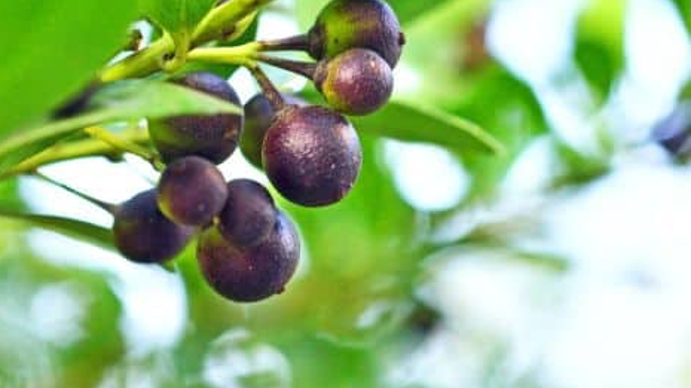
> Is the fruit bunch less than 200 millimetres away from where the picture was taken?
Yes.
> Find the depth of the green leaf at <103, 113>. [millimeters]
119 millimetres.
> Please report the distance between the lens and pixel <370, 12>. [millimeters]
131 millimetres.
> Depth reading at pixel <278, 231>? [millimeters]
139 millimetres.
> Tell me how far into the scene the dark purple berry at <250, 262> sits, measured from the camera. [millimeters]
138 millimetres.
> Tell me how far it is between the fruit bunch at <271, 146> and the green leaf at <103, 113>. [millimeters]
18 millimetres.
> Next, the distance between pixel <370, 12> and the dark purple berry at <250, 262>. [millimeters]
20 millimetres.
